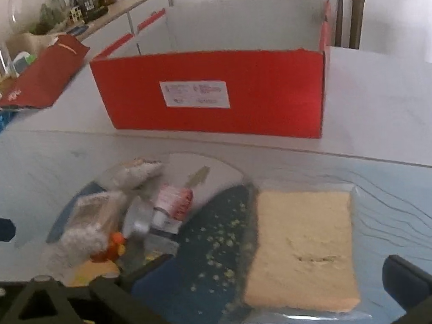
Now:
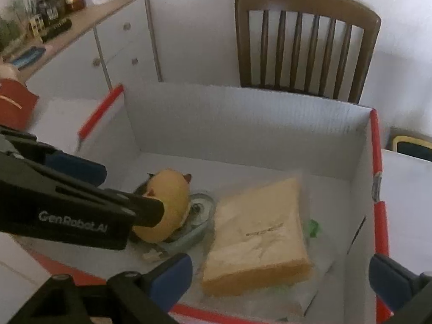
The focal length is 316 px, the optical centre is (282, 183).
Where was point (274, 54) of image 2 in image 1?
hidden
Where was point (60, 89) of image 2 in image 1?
hidden
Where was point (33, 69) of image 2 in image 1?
[81, 37]
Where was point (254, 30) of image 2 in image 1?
hidden
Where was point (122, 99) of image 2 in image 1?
[165, 19]
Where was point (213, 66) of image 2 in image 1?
hidden
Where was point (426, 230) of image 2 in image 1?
[386, 85]
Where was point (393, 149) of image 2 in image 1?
hidden
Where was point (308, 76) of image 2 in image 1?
hidden
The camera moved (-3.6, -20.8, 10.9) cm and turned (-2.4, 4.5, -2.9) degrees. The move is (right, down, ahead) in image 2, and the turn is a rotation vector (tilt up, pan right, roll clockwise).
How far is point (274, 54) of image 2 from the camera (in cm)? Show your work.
Match in image 1: hidden, so can't triangulate
Estimated depth ≈ 99.9 cm
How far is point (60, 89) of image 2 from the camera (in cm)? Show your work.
Match in image 1: hidden, so can't triangulate
Estimated depth ≈ 61.8 cm
